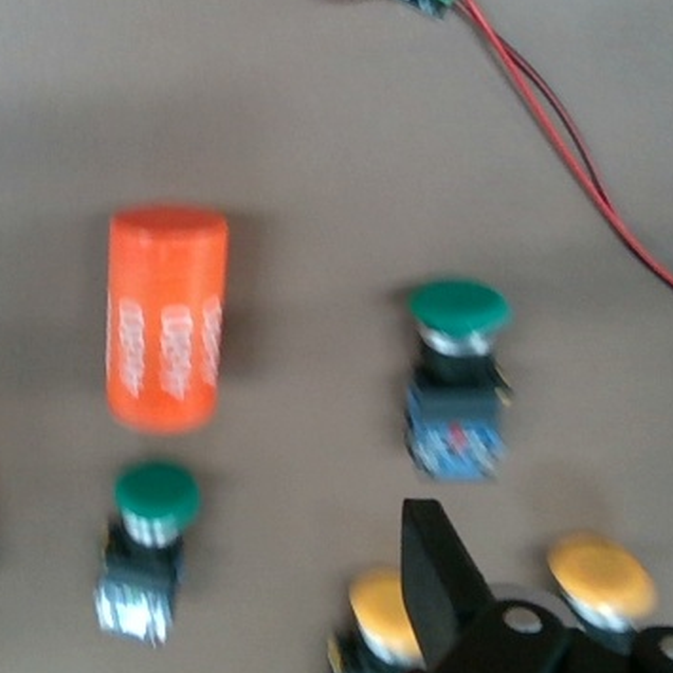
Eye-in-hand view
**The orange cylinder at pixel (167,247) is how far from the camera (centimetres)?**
27

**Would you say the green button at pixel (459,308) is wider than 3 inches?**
No

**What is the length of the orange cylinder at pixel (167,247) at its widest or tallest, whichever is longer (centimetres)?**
9

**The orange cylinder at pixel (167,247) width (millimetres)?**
44

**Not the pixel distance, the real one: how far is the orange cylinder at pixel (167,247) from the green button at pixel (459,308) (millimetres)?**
116

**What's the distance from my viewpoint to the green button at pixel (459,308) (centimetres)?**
29

